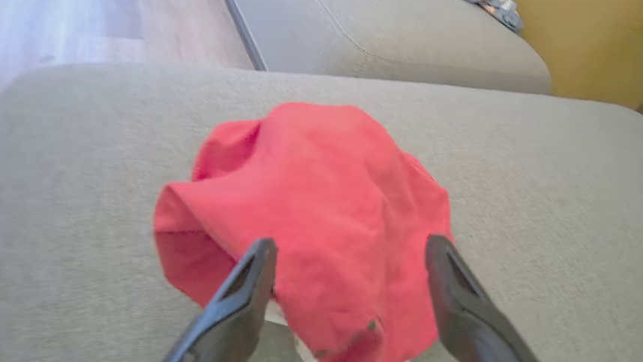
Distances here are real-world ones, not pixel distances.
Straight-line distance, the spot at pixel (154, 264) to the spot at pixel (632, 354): 37 centimetres.
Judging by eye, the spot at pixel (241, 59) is 115 centimetres from the camera.
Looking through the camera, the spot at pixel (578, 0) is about 82 centimetres away.
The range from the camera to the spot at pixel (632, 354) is 28 centimetres.
